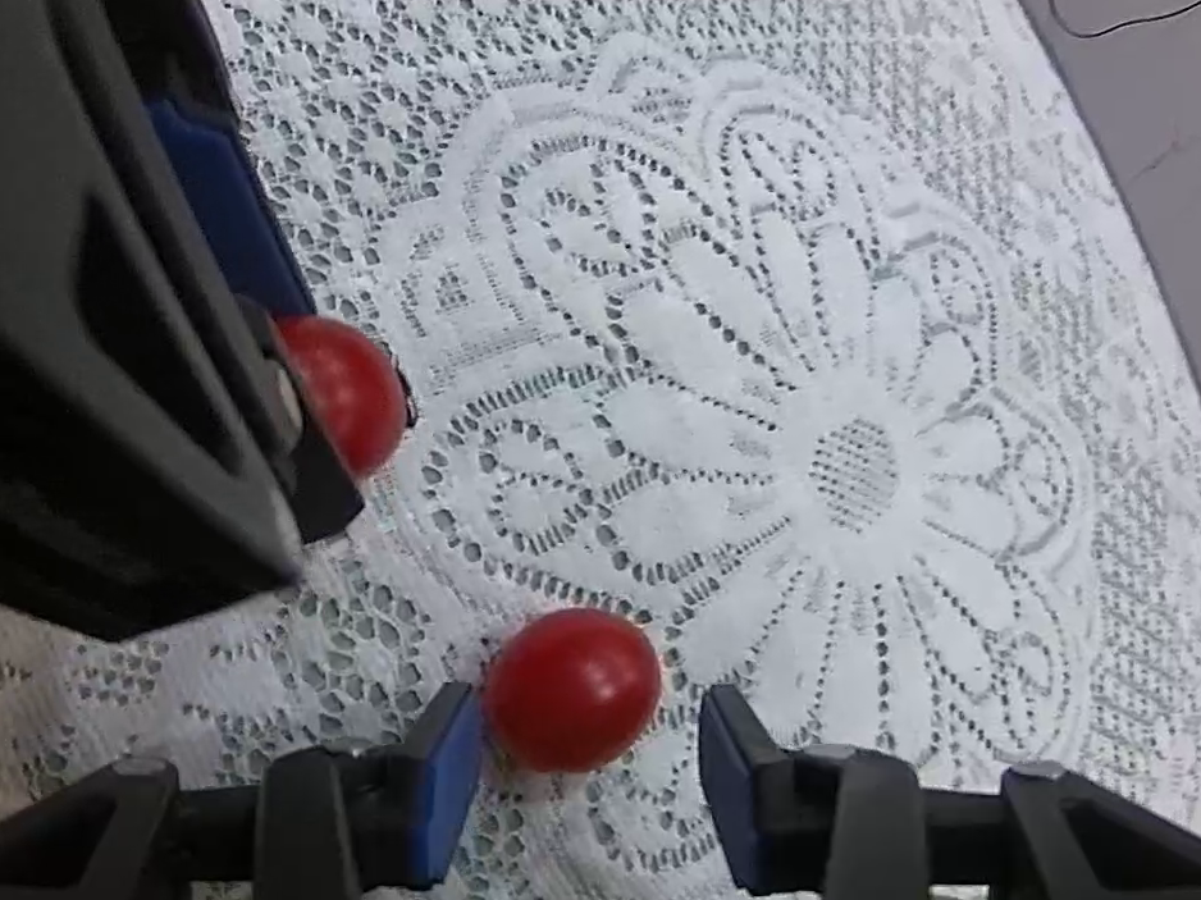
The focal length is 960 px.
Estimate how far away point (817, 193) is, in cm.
27.3
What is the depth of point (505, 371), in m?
0.201
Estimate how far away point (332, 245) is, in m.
0.186
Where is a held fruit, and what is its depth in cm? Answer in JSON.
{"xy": [346, 392], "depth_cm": 14.4}
